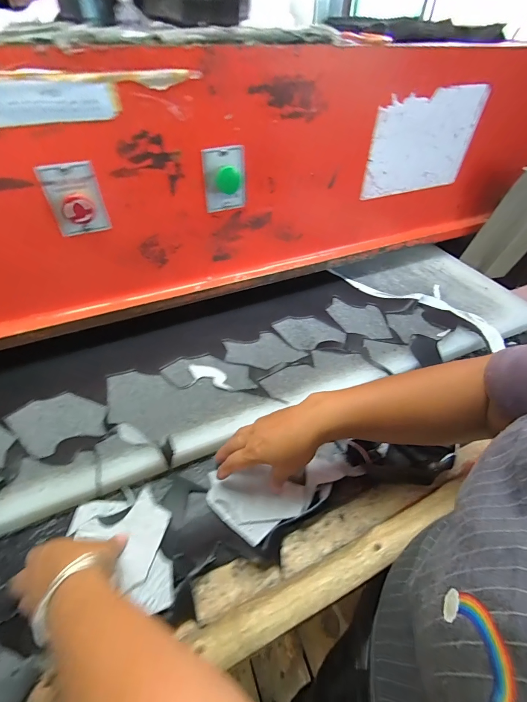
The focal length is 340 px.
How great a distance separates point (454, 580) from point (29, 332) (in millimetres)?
603

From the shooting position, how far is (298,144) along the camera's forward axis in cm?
53.3

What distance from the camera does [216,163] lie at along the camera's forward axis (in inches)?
19.33

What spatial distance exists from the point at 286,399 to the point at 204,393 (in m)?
0.129

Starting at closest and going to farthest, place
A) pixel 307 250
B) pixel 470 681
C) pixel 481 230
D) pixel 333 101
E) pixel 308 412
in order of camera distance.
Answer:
pixel 470 681
pixel 308 412
pixel 333 101
pixel 307 250
pixel 481 230

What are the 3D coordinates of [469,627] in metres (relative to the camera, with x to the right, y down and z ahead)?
(0.103, 0.138, 0.167)

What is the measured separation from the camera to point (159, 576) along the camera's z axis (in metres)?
0.367

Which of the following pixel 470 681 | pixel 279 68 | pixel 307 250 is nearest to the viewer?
pixel 470 681

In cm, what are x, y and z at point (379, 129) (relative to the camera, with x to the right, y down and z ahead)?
(19.8, -37.9, 57.2)

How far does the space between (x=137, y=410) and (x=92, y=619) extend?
29.4 cm

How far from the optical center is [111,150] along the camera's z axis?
431 mm

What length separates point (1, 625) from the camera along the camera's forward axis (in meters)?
0.348

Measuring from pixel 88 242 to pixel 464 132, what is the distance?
70.9 centimetres

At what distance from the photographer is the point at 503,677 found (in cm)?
14.5

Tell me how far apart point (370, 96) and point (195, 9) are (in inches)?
10.88

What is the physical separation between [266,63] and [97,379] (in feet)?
1.794

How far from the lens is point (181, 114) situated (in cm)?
43.7

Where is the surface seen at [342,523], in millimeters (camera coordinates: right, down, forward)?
(98, 215, 416)

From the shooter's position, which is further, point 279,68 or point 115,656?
point 279,68

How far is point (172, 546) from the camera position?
398 mm

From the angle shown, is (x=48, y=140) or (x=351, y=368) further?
(x=351, y=368)

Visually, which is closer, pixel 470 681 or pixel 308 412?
pixel 470 681

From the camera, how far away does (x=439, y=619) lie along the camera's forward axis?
18.7 centimetres
